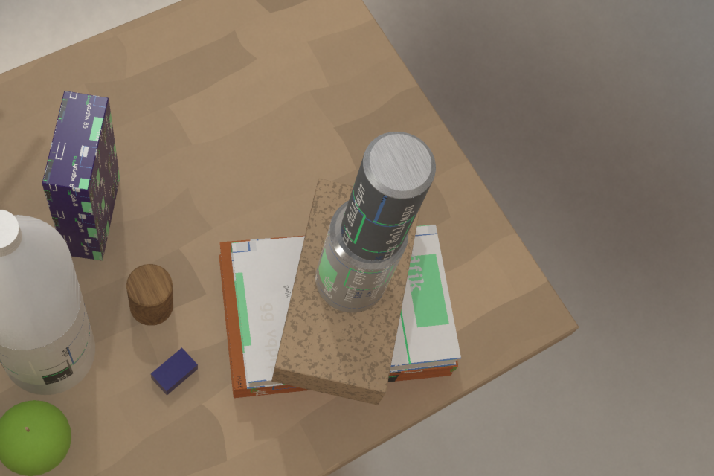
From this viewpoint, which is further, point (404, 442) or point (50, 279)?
point (404, 442)

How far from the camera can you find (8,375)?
1033 millimetres

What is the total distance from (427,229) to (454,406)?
0.798 meters

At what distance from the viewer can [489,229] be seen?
3.868ft

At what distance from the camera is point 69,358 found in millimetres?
976

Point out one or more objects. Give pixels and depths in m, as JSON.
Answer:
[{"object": "can", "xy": [387, 195], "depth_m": 0.777}, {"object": "block", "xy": [174, 371], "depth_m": 1.056}]

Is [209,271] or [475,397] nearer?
[209,271]

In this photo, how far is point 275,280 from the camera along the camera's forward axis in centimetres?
106.0

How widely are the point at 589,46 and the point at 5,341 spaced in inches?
60.44

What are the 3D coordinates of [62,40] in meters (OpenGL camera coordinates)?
(-0.534, 0.359, -1.995)

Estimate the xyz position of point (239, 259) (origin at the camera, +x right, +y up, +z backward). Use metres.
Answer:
(-0.113, -0.021, -1.063)

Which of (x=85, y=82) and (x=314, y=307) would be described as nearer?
(x=314, y=307)

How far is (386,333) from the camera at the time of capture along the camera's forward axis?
3.295ft

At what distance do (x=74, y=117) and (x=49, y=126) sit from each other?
0.645 feet

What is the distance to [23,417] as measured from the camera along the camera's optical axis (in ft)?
3.208

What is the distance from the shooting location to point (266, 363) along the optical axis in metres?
1.029

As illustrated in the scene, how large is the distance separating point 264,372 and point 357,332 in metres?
0.099

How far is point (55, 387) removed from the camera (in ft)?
3.373
